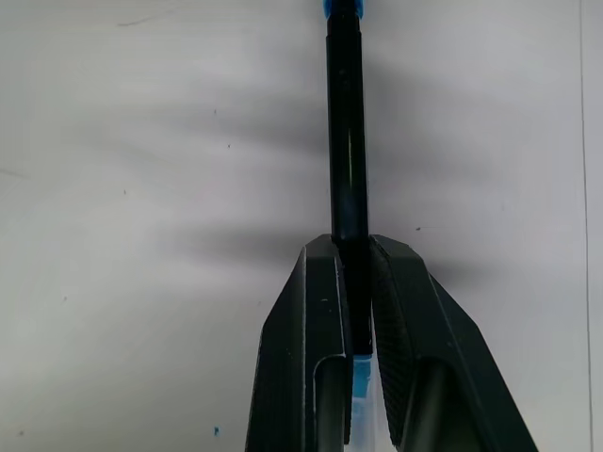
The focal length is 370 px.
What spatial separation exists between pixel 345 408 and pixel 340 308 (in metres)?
0.02

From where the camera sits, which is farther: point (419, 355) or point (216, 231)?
point (216, 231)

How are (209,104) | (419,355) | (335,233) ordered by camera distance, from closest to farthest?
(419,355)
(335,233)
(209,104)

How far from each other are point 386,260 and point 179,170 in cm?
9.5

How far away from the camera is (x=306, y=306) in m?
0.07

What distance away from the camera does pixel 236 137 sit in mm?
142

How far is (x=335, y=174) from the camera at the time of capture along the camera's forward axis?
97 millimetres

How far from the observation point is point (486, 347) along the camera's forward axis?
0.208 ft

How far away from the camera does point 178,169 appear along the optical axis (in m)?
0.14

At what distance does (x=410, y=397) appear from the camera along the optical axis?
0.06 meters

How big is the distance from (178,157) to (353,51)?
78 mm

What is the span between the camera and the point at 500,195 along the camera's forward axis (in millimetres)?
145

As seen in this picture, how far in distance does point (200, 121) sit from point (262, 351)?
0.345 feet

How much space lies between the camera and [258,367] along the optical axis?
0.197 feet

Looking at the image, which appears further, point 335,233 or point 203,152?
point 203,152

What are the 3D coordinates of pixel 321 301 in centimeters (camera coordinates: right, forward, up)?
(0.5, 6.8, -1.4)

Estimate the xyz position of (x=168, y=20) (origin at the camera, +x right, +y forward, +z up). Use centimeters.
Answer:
(-5.0, 14.2, 7.9)

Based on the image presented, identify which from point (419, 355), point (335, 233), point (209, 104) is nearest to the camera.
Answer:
point (419, 355)

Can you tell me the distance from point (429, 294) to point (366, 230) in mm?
30

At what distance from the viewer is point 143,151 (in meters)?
0.14

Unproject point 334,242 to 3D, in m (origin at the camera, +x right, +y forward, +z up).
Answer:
(0.009, 0.093, -0.004)

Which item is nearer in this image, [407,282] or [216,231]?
[407,282]

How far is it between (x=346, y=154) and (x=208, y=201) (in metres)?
0.07
